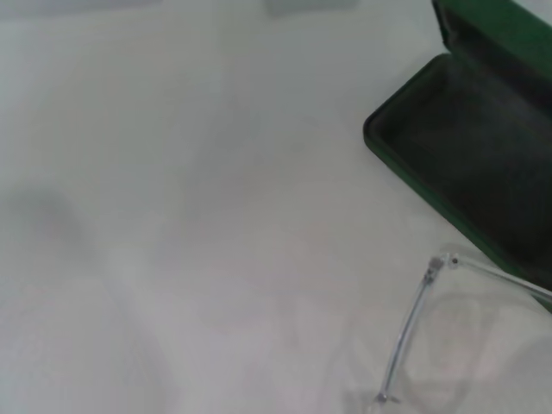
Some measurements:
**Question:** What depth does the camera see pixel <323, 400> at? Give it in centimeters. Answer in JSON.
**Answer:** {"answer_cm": 26.3}

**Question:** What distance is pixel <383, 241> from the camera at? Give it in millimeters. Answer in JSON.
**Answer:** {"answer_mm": 282}

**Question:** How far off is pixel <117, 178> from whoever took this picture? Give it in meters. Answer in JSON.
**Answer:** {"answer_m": 0.324}

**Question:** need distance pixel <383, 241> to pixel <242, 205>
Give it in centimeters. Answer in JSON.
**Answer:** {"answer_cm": 8.3}

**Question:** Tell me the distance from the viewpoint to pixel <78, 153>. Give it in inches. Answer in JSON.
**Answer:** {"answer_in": 13.2}

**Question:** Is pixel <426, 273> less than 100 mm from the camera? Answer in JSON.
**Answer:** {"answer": false}

